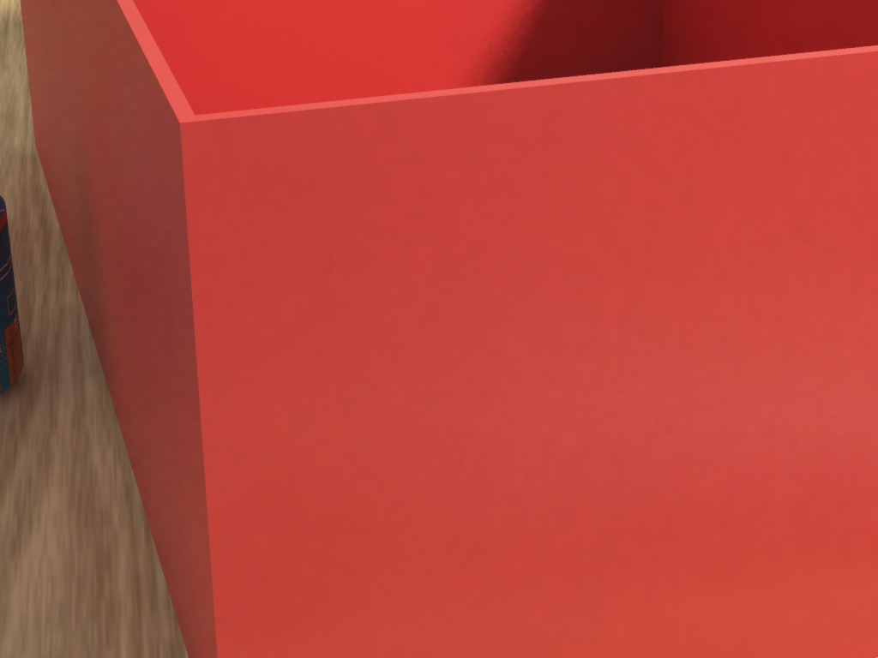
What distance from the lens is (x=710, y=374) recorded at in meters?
0.578

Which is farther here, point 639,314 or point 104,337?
point 104,337

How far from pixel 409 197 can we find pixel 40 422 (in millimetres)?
333

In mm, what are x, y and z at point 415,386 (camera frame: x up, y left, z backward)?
(-17, 7, -549)

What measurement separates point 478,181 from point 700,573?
0.540 ft

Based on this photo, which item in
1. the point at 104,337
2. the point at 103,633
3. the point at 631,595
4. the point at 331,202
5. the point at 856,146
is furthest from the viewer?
the point at 104,337

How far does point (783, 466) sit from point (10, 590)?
286 millimetres

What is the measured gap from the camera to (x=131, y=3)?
594 mm

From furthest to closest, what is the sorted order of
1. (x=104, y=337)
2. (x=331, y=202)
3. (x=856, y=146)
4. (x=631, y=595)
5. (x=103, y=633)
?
(x=104, y=337) → (x=103, y=633) → (x=631, y=595) → (x=856, y=146) → (x=331, y=202)

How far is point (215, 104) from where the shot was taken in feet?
3.688

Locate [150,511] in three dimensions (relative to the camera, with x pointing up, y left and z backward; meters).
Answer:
(-0.069, 0.110, -0.715)

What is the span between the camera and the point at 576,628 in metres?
0.605

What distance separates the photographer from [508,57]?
45.90 inches

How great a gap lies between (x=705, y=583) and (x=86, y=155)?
32.9 cm

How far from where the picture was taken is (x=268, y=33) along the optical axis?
3.658ft

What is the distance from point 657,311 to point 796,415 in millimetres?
66

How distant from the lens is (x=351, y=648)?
582mm

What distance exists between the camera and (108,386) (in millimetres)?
828

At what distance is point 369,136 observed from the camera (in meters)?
0.511

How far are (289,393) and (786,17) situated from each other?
22.33 inches

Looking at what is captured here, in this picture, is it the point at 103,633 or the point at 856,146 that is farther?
the point at 103,633

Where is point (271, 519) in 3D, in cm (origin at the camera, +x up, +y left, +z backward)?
(-5.6, 4.9, -55.4)
